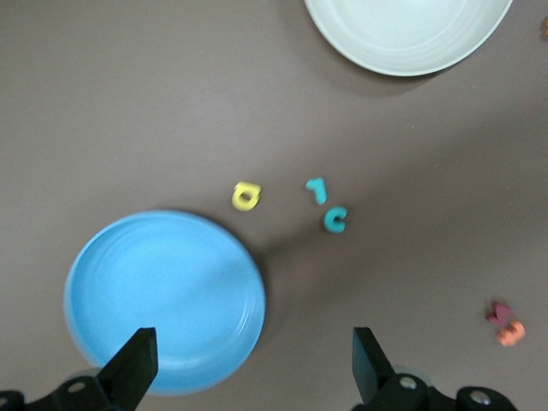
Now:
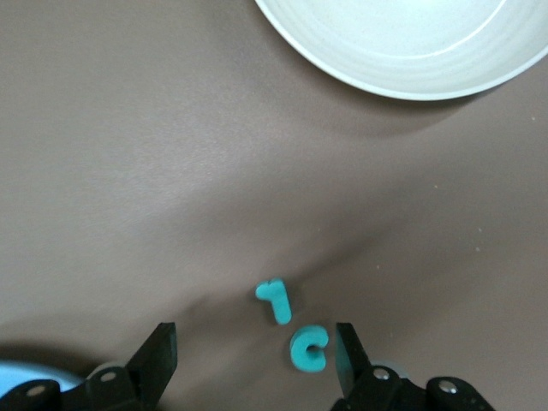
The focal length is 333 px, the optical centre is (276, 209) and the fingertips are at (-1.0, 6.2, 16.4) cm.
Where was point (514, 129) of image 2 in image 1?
[461, 93]
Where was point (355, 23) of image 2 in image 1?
[368, 28]
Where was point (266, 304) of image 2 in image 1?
[311, 192]
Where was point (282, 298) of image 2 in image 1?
[321, 189]
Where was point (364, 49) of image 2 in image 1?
[373, 44]
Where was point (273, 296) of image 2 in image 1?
[316, 188]
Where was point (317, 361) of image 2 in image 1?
[339, 226]
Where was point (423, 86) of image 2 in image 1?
[406, 67]
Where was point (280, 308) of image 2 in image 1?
[319, 195]
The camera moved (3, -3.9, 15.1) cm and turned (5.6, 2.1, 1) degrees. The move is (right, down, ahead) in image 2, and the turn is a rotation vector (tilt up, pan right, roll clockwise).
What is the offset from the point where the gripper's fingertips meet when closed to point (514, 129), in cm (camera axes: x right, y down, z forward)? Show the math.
In image 1: (461, 93)
Lens distortion: small
Without the rotation = (461, 93) rotated by (-5.6, -2.1, -1) degrees = (439, 127)
Parallax in x = 439 - 514 = -75 px
Pixels from centre = 439 - 276 = 163 px
Depth = (focal length × move right - pixels from centre × move ahead) / parallax = (333 × 3 - 163 × 15.1) / (-75) = (999 - 2461.3) / (-75) = -1462.3 / (-75) = 19.5 cm
Right of the camera ≈ 14.1 cm
Down from the camera ≈ -4.7 cm
Offset = (right, down, depth) - fingertips = (14.1, -4.7, 19.5) - (-1.0, 6.2, 16.4) = (15.1, -10.9, 3.1) cm
Would the fingertips close on that exact spot? no
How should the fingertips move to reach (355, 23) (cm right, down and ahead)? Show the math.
In image 1: (368, 28)
Lens distortion: small
Without the rotation = (368, 28) rotated by (-5.6, -2.1, -1) degrees = (348, 68)
Parallax in y = 68 - 23 = 45 px
Pixels from centre = 68 - 209 = -141 px
Depth = (focal length × move down - pixels from centre × move ahead) / parallax = (333 × (-3.9) - (-141) × 15.1) / 45 = (-1298.7 - (-2129.1)) / 45 = 830.4 / 45 = 18.5 cm
Right of the camera = (x - centre x) × depth / focal length = (355 - 276) × 18.5 / 333 = 4.4 cm
Down from the camera = (y - centre y) × depth / focal length = (23 - 209) × 18.5 / 333 = -10.3 cm
Offset = (right, down, depth) - fingertips = (4.4, -10.3, 18.5) - (-1.0, 6.2, 16.4) = (5.4, -16.5, 2.1) cm
Would the fingertips close on that exact spot? no
